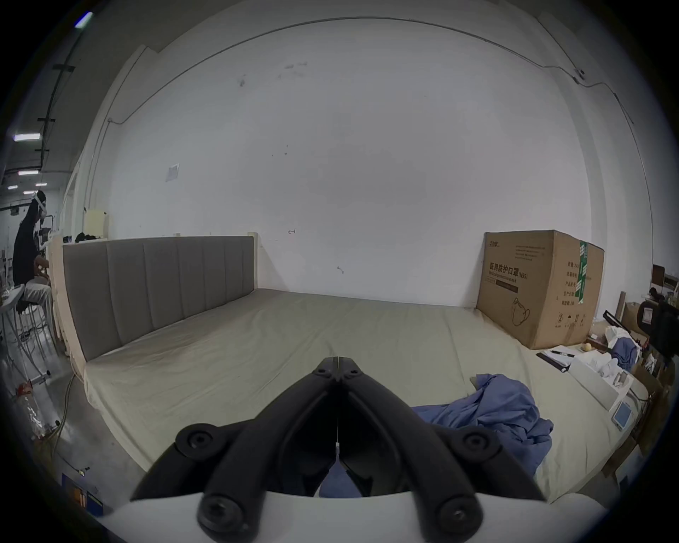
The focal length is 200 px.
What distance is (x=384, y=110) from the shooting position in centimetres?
104.2

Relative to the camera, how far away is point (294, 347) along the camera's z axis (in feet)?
2.001

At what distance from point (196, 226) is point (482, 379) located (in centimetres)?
195.8

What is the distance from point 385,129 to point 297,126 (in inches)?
23.88

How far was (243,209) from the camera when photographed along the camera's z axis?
1285mm

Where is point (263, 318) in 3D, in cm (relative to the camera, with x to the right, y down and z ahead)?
(-33.0, 20.2, 82.0)

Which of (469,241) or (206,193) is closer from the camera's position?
(469,241)

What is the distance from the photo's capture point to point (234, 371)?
44.5 cm

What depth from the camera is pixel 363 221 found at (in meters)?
1.185

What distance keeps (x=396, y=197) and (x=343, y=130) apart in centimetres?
57.1

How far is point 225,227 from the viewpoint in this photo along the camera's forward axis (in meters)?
1.327

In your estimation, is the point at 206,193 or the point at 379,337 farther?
the point at 206,193

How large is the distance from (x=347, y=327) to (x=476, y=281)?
3.072 feet

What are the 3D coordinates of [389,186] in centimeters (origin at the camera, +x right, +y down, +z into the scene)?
(30.4, -52.0, 112.7)

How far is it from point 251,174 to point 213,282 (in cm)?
83.6

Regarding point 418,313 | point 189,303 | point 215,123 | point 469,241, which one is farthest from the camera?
point 215,123

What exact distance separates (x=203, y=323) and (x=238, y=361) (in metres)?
0.330

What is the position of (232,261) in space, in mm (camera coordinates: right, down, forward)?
(-606, -60, 1035)

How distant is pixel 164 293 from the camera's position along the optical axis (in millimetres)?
582

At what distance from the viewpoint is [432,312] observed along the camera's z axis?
3.314ft

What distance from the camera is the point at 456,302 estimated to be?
115.9 centimetres

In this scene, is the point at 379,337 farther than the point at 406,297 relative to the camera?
No

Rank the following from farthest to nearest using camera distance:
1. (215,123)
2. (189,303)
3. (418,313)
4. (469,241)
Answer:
(215,123), (469,241), (418,313), (189,303)
